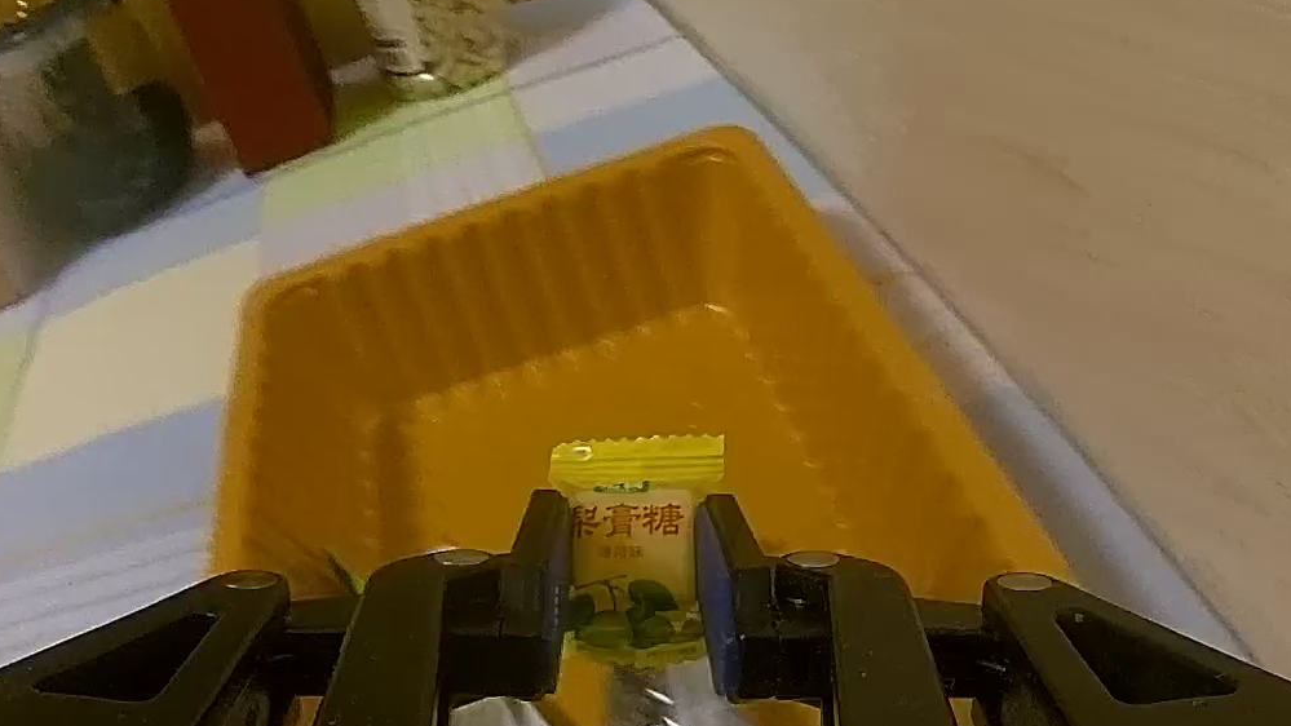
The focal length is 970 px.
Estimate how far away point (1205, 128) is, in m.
0.196
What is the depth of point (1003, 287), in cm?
32.7
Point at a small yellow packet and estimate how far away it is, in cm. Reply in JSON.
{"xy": [631, 496], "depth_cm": 14.2}
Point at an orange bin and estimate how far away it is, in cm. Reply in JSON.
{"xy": [659, 292], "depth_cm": 39.9}
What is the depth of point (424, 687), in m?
0.070
